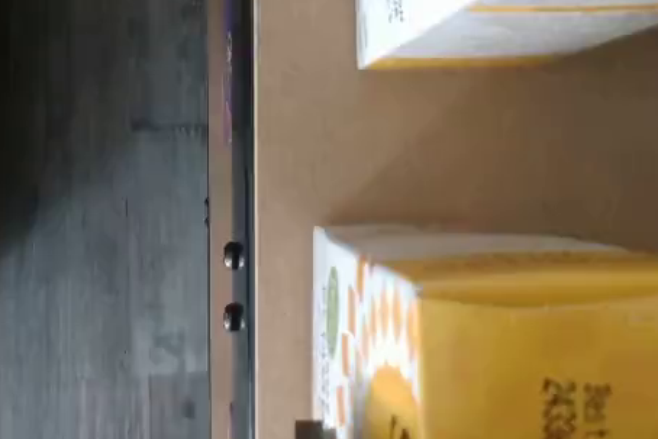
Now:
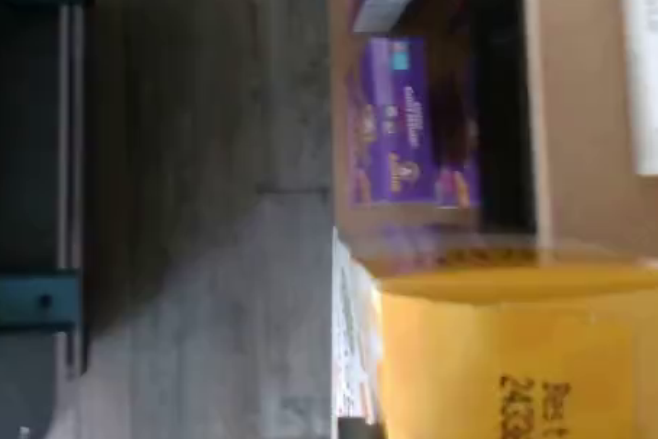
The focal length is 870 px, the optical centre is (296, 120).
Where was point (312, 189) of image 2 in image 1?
[190, 125]
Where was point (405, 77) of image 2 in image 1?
hidden
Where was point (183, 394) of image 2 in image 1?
[51, 333]
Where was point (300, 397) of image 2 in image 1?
[174, 335]
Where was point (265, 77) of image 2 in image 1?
[143, 9]
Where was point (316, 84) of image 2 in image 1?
[196, 17]
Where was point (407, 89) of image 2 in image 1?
hidden
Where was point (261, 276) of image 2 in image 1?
[135, 213]
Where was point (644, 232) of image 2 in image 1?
[360, 131]
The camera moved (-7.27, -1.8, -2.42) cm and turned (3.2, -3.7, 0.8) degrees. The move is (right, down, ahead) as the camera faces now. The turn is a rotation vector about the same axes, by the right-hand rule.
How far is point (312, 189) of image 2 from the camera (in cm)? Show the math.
Same point in image 1: (190, 125)
Lens distortion: small
Corrected for the turn = (190, 125) rotated by (-3.2, 3.7, -0.8) degrees = (247, 175)
Shift in x = 247 - 312 = -65 px
Pixels from centre = 247 - 296 = -49 px
Depth = (focal length * move right - pixels from centre * move ahead) / shift = (870 * (-7.27) - (-49) * (-2.42)) / (-65) = (-6324.9 - 118.58) / (-65) = -6443.48 / (-65) = 99.1 cm
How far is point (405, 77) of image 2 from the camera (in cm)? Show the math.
Same point in image 1: hidden, so can't triangulate
Depth by eye: about 73.3 cm
